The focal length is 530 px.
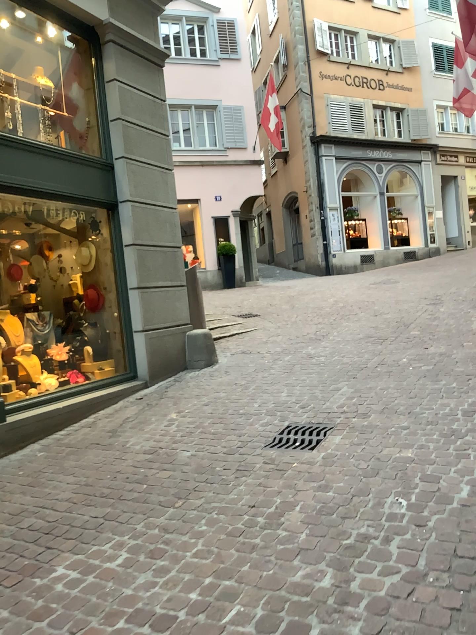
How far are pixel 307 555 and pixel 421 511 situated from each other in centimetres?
61

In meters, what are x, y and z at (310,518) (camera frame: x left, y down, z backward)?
(-0.35, 0.98, -2.51)

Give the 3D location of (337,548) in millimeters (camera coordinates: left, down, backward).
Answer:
(-420, 996, -2223)

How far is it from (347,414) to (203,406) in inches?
53.5

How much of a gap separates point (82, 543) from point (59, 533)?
0.20m

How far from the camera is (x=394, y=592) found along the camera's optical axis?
1905 mm

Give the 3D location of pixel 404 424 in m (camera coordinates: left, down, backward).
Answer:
(-1.12, 0.76, -3.56)

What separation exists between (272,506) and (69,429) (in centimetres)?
249

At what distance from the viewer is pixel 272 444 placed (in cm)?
359

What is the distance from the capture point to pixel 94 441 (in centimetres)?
415

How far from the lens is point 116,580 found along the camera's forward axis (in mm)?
2271

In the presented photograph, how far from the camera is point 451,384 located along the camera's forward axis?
4258mm

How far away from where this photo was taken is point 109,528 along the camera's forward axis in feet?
8.93

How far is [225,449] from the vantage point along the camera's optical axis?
11.9ft

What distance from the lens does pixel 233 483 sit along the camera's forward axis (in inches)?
120

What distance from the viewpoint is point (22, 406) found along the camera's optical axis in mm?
4781
